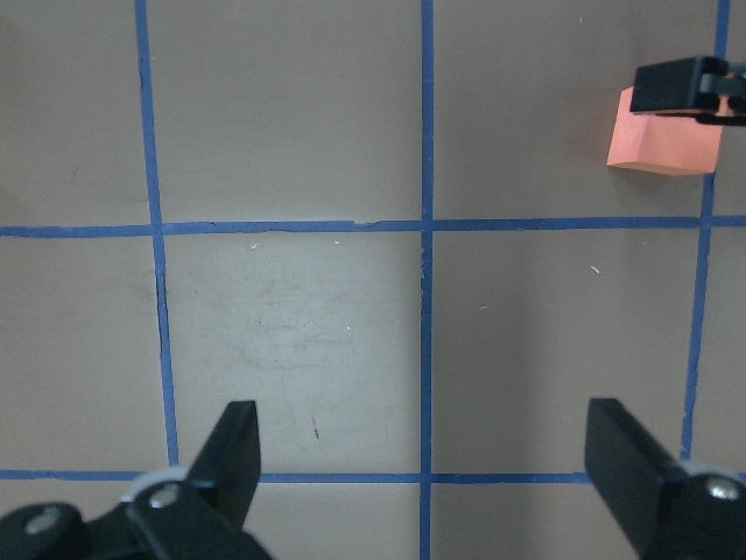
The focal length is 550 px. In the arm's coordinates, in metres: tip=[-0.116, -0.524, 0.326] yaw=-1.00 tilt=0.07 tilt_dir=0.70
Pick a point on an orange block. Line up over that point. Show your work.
Orange block: at (656, 145)
Spot straight below the gripper: (407, 271)
Gap right in the image ≈ 0.184 m
Gap up in the image ≈ 0.100 m
Image right, in the arm's axes = (cos(yaw), sin(yaw)) = (cos(-1.00), sin(-1.00)) = (0.540, -0.841)
Image up, in the arm's axes = (-sin(yaw), cos(yaw)) = (0.841, 0.540)
Move = gap right * image right + gap up * image up = 0.184 * (0.540, -0.841) + 0.100 * (0.841, 0.540) = (0.183, -0.101) m
Target = tip + move = (-0.116, -0.524) + (0.183, -0.101) = (0.067, -0.625) m
Distance to move = sqrt(0.183^2 + (-0.101)^2) = 0.209 m
Already lined up (within 0.02 m)? 0.209 >= 0.02, so no
